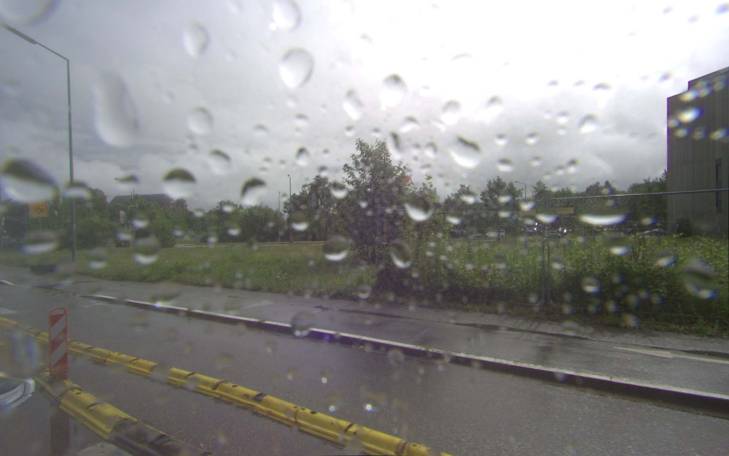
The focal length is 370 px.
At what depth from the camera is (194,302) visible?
818cm

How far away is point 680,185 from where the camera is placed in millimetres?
62778

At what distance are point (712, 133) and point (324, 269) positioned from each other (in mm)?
73585

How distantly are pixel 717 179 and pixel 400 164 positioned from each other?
67685mm

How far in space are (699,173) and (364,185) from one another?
69.9m

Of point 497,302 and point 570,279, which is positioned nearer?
point 570,279

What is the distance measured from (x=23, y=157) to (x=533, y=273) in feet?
63.4

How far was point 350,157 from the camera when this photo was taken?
16.4 metres

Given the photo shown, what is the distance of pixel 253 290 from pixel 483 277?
5742mm

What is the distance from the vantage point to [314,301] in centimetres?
811

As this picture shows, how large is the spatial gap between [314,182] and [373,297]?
160 feet

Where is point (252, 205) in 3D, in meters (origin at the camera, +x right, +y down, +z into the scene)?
(-23.08, -5.82, 76.59)

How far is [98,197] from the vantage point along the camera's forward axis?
1689cm

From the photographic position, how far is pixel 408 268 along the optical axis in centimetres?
822

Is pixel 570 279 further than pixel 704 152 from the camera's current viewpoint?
No

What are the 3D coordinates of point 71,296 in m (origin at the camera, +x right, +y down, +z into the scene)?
(-3.06, 0.62, 3.89)

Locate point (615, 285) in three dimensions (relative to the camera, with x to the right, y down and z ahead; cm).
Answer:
(406, 78, 605)

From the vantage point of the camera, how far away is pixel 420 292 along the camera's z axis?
320 inches

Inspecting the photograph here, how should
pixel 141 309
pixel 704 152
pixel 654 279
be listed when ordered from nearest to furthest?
pixel 654 279, pixel 141 309, pixel 704 152

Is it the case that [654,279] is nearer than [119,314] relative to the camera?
Yes

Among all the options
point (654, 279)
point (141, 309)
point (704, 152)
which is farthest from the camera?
point (704, 152)

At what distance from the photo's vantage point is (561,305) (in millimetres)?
6502

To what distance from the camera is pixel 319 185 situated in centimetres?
5417
